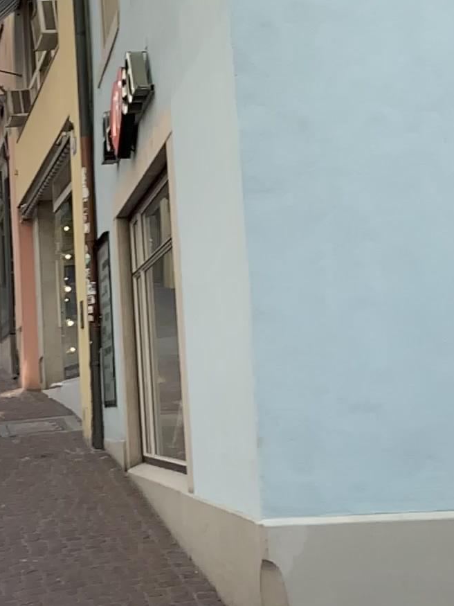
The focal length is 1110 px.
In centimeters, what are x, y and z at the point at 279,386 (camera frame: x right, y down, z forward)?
(20, 32, 427)

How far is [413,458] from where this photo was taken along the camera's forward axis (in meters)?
4.24

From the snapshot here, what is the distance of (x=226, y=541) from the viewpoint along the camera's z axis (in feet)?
15.6

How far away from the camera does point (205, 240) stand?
4801mm

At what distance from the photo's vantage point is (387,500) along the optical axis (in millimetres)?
4233

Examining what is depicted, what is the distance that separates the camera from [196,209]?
16.1 feet

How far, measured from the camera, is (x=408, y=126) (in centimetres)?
435

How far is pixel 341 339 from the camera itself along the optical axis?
4.27 meters

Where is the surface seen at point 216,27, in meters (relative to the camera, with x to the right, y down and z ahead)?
(-0.04, -1.11, 4.45)

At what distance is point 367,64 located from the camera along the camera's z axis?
4.37 meters

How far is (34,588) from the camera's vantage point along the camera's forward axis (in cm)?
496
